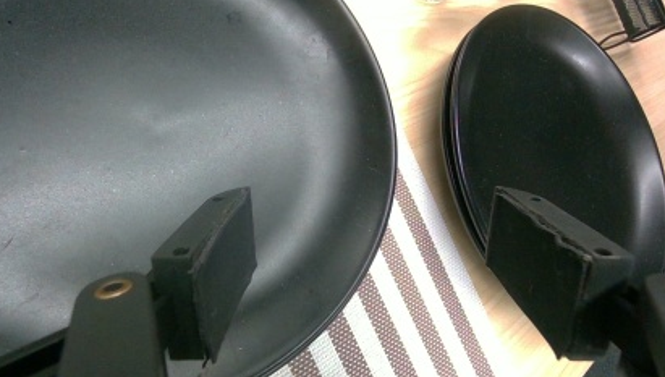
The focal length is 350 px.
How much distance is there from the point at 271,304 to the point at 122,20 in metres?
0.134

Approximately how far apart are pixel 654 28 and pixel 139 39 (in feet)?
1.376

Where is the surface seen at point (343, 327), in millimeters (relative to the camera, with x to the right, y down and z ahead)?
(6, 68, 170)

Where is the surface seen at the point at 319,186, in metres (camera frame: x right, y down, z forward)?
(-0.006, -0.001, 0.167)

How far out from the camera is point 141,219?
136 mm

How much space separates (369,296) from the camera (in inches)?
7.06

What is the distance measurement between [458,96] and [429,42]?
0.231 feet

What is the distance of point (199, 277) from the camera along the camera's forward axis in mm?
66

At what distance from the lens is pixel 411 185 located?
0.204 metres

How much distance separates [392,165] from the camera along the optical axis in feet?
0.546

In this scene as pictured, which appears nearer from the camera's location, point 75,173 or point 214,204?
point 214,204

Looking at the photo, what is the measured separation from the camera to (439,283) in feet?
0.653

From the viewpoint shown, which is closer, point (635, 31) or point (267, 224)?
point (267, 224)

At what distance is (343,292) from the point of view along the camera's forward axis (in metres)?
0.144

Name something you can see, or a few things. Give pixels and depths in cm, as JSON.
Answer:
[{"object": "black plate", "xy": [156, 114], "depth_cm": 14.7}, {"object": "striped placemat", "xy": [415, 277], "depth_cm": 19.3}]

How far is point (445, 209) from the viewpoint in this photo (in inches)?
8.32

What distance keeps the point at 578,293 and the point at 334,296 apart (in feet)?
0.304

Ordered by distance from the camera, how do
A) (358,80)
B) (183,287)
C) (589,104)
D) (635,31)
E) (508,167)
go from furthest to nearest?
(635,31)
(589,104)
(508,167)
(358,80)
(183,287)
